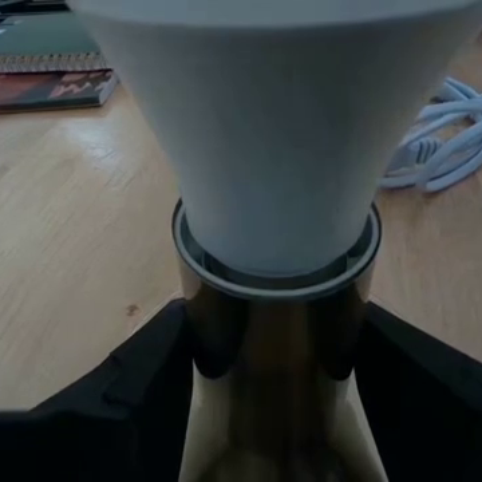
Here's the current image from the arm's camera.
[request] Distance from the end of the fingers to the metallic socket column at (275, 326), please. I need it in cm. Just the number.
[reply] 3.4
